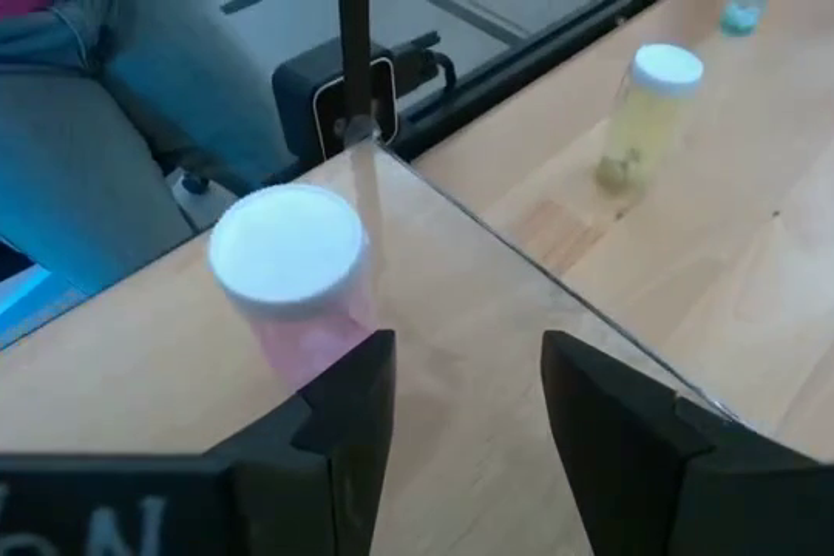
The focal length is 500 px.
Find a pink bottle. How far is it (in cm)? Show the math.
Pixel: (291, 269)
Endpoints: (241, 312), (365, 234)
Size in the image = sqrt((365 - 241)^2 + (312 - 234)^2) = 146 px
True size ≈ 2.6 cm
Distance from the camera = focal length * true size / size in the image = 500 * 2.6 / 146 = 8.9 cm
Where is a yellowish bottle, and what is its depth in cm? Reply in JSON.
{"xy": [661, 82], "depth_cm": 19.5}
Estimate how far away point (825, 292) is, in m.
0.21
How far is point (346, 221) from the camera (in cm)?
9.4
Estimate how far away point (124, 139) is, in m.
0.60
